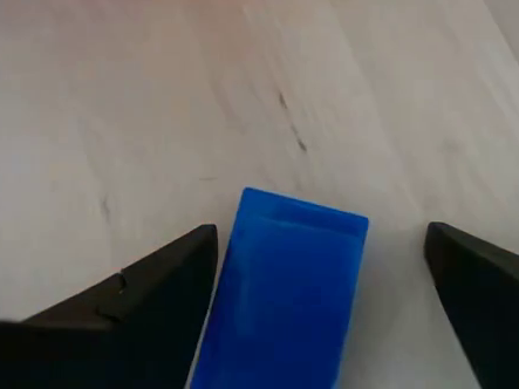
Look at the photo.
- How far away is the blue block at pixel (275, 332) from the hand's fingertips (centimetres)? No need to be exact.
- Roughly 3 centimetres.
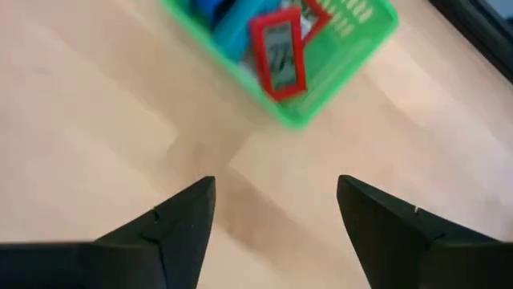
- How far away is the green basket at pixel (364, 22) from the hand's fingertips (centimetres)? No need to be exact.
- Roughly 16 centimetres.
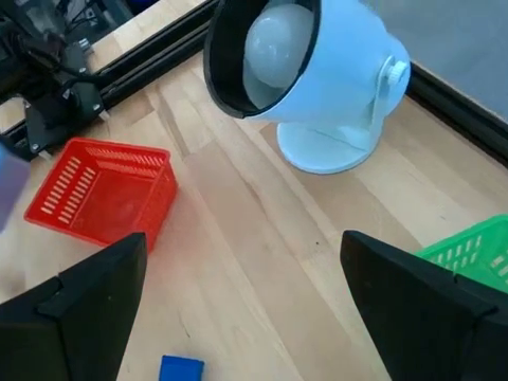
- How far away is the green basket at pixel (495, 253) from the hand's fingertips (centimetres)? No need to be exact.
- Roughly 23 centimetres.
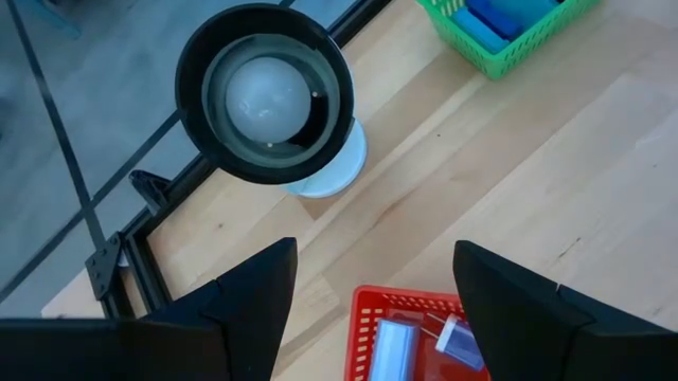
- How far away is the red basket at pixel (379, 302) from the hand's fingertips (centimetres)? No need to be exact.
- Roughly 18 centimetres.
